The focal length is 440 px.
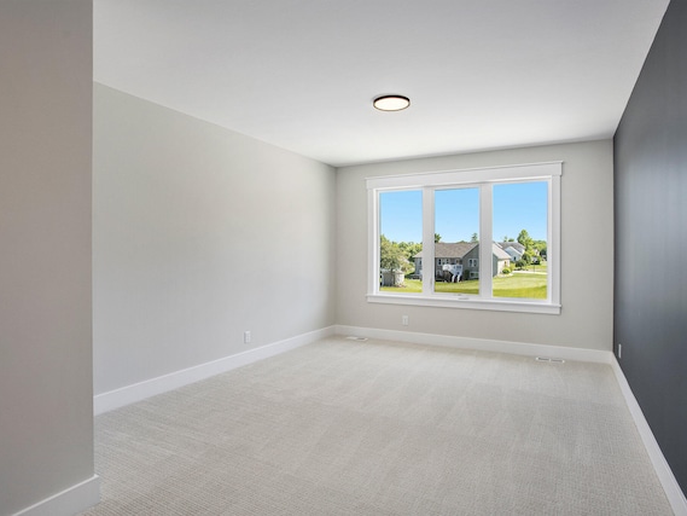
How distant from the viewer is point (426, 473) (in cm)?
239

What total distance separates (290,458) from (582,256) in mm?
3972

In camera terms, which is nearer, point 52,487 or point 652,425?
point 52,487

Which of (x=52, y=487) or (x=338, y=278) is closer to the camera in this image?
(x=52, y=487)

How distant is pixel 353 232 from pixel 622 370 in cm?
360

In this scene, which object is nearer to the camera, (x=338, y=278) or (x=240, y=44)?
(x=240, y=44)

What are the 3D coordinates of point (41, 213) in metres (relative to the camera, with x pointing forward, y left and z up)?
(1.90, 1.33, 0.20)

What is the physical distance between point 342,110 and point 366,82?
0.64 m

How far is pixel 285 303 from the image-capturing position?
17.3 feet

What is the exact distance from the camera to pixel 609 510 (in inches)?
80.8

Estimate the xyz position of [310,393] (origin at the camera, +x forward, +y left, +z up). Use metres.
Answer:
(3.70, 0.28, -1.15)

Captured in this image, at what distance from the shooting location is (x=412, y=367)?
14.8ft

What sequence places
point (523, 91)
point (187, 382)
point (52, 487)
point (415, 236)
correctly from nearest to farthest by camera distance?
point (52, 487) → point (523, 91) → point (187, 382) → point (415, 236)

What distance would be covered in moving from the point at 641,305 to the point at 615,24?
1.81 m

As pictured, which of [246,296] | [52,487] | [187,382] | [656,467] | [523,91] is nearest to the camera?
[52,487]

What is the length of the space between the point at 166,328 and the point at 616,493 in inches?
133

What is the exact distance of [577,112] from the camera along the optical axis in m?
3.85

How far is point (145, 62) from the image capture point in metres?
2.88

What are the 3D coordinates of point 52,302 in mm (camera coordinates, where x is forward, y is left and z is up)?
(1941, 1305, -200)

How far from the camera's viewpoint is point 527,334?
16.9ft

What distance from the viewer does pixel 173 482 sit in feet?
7.46

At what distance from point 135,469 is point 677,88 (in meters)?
3.40

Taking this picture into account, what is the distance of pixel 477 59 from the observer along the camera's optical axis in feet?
9.22
